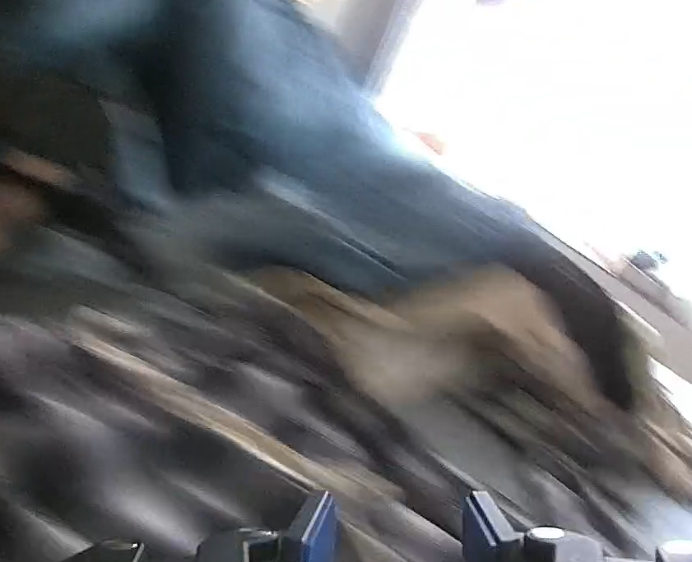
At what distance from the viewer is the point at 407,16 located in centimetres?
239.3

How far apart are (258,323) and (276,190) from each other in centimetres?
24.7

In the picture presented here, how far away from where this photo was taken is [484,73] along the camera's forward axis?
268.8cm

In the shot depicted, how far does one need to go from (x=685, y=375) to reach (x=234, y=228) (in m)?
2.277

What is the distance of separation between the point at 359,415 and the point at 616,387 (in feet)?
1.521

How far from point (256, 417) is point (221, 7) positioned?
1.755 ft

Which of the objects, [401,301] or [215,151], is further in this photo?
[215,151]

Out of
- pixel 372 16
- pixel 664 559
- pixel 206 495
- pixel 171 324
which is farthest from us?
pixel 372 16

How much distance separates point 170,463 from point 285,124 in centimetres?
62.0

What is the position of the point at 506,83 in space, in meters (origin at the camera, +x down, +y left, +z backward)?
(-0.927, -0.715, -2.670)

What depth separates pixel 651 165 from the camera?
2.495 m

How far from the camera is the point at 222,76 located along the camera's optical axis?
2.290 feet

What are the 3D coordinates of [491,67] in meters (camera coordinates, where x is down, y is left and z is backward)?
(-1.002, -0.649, -2.675)

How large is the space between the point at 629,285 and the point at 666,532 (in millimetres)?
2031

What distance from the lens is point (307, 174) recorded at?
0.747 m

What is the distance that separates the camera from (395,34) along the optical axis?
7.916 ft

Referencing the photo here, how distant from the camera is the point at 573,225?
104.13 inches

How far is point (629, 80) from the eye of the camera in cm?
247.4

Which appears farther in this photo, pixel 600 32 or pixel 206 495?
pixel 600 32

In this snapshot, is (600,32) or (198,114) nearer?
(198,114)

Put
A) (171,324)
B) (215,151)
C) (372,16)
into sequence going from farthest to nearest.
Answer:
1. (372,16)
2. (215,151)
3. (171,324)

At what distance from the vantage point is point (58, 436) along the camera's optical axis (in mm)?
244

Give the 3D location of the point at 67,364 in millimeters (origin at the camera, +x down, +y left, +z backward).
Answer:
(39, 143, -290)
